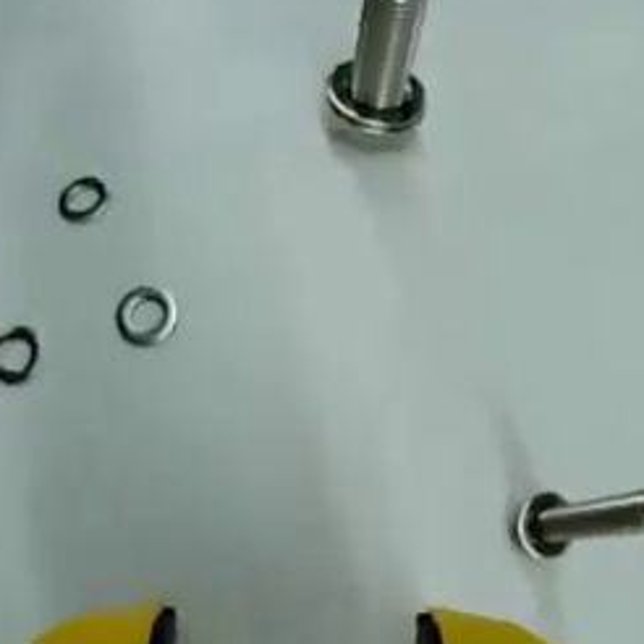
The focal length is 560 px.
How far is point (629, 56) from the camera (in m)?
0.21
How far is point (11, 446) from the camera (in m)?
0.15
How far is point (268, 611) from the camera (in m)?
0.14
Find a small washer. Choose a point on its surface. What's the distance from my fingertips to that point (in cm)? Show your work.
Where the fingertips would meet: pixel (291, 627), depth ≈ 12.5 cm
Small washer: pixel (145, 297), depth ≈ 16.8 cm
Ahead = object depth - fingertip depth = 16.8 - 12.5 = 4.3 cm
Right of the fingertips ≈ -4.4 cm
Down from the fingertips ≈ -8.6 cm
Total distance = √(ahead² + right² + down²) = √(4.3² + (-4.4)² + (-8.6)²) = 10.6 cm
